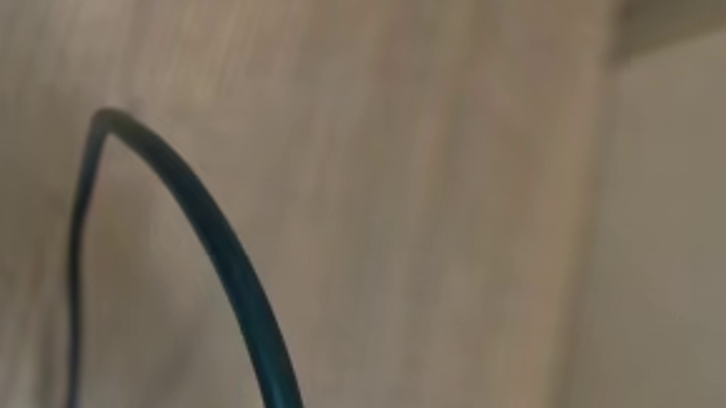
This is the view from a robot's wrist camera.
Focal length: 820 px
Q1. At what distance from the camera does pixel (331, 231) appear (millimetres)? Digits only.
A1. 384

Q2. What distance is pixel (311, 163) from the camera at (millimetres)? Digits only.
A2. 383

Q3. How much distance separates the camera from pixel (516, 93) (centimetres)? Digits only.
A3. 46.8

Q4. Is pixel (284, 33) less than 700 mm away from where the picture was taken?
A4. yes

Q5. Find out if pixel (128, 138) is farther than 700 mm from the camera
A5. no

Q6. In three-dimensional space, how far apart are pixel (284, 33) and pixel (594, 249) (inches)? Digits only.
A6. 8.3

